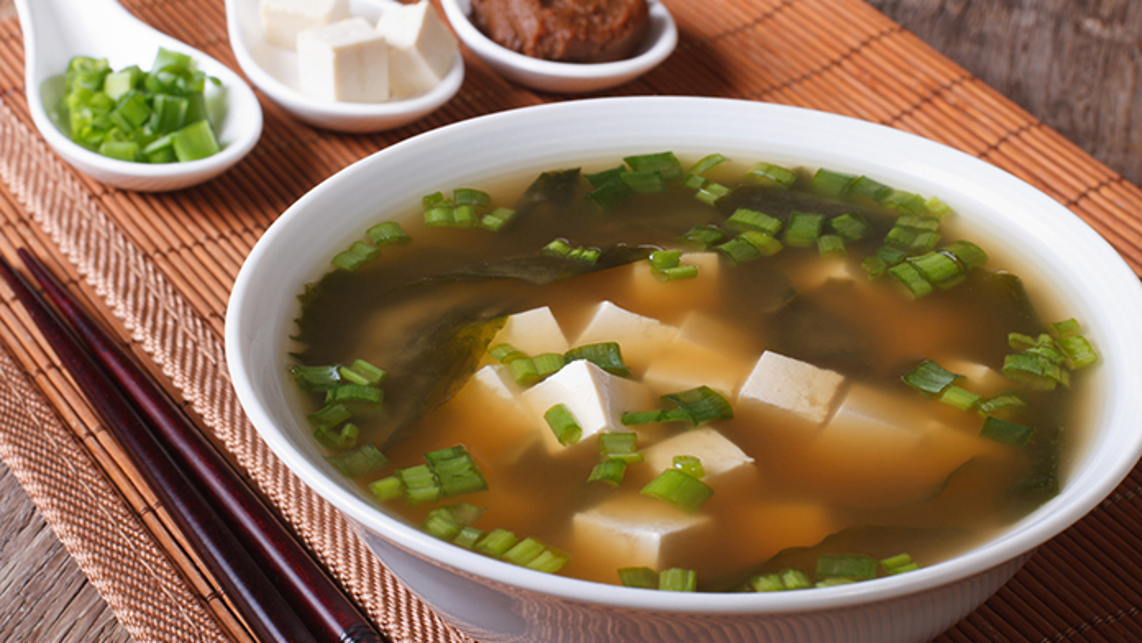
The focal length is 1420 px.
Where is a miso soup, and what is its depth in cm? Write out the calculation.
Location: (693, 376)
Endpoints: (292, 356), (1080, 396)
Apparent size = √((1080 − 292)² + (396 − 356)²) = 789 px
True size ≈ 13.8 cm
Distance from the camera = focal length × true size / apparent size = 1420 × 13.8 / 789 = 24.8 cm
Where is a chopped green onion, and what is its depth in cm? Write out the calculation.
Location: (678, 489)
Endpoints: (647, 484), (712, 494)
Apparent size = √((712 − 647)² + (494 − 484)²) = 66 px
True size ≈ 1.1 cm
Distance from the camera = focal length × true size / apparent size = 1420 × 1.1 / 66 = 23.7 cm
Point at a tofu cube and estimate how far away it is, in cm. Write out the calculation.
Location: (635, 535)
Endpoints: (571, 542), (711, 528)
Apparent size = √((711 − 571)² + (542 − 528)²) = 141 px
True size ≈ 2.2 cm
Distance from the camera = focal length × true size / apparent size = 1420 × 2.2 / 141 = 22.2 cm
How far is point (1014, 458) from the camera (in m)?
0.24
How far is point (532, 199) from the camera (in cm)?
29.0
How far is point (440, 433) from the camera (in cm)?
24.0
